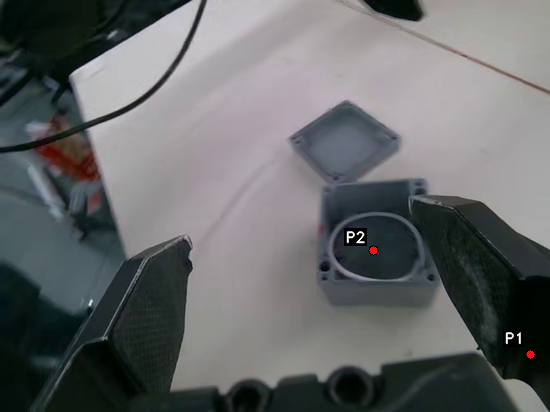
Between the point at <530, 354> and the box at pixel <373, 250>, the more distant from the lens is the box at pixel <373, 250>.
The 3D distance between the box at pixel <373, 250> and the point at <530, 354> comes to 14 centimetres.
